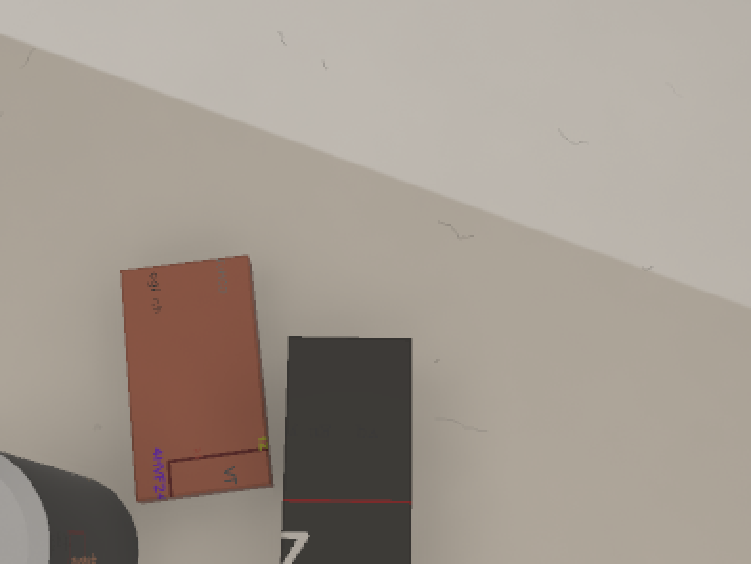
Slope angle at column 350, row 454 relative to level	0°
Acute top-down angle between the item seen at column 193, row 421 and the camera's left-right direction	83°
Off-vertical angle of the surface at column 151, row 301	90°
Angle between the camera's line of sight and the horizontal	77°
